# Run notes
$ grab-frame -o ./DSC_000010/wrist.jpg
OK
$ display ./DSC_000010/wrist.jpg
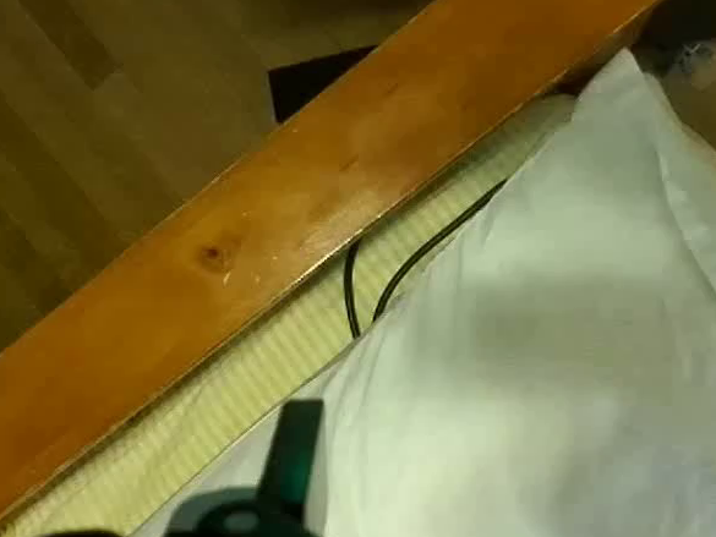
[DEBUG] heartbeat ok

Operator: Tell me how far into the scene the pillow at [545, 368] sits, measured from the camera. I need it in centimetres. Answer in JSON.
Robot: {"result_cm": 37.7}
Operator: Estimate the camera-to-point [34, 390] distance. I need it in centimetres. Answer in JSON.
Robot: {"result_cm": 46.6}
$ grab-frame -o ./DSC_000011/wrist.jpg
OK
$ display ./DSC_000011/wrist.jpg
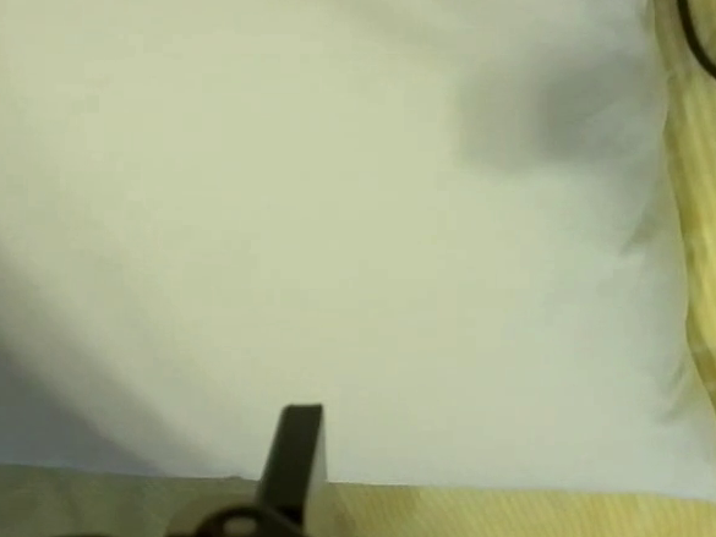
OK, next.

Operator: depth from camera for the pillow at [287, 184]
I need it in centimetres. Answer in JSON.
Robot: {"result_cm": 37.3}
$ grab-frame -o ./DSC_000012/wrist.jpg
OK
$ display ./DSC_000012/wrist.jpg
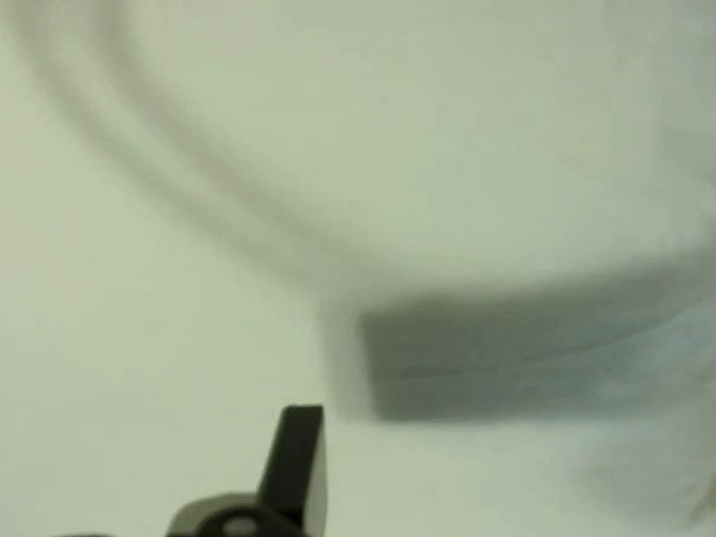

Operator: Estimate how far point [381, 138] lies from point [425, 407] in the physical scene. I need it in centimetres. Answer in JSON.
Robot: {"result_cm": 6.8}
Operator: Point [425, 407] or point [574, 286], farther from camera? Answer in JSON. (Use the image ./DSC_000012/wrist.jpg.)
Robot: {"result": "point [425, 407]"}
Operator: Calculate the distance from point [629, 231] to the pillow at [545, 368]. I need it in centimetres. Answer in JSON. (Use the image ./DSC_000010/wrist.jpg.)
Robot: {"result_cm": 7.1}
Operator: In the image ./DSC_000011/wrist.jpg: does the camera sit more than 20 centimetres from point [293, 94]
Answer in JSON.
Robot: {"result": true}
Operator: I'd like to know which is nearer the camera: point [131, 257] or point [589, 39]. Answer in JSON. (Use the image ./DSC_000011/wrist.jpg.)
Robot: {"result": "point [589, 39]"}
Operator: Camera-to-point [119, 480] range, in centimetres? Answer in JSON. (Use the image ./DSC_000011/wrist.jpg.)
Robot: {"result_cm": 77.8}
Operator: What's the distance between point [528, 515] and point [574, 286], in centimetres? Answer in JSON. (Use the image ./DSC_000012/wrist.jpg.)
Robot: {"result_cm": 7.0}
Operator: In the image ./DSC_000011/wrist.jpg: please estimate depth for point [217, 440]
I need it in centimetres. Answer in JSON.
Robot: {"result_cm": 48.3}
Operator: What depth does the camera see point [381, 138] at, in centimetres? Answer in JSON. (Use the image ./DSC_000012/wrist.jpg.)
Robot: {"result_cm": 17.8}
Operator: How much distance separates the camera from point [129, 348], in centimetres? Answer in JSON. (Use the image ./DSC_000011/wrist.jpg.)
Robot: {"result_cm": 44.6}
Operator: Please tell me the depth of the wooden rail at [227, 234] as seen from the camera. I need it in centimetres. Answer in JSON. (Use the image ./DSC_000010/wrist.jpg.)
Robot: {"result_cm": 45.1}
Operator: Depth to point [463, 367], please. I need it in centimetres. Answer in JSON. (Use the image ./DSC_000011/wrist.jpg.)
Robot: {"result_cm": 42.5}
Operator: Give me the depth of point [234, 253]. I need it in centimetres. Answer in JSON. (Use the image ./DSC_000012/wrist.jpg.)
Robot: {"result_cm": 20.7}
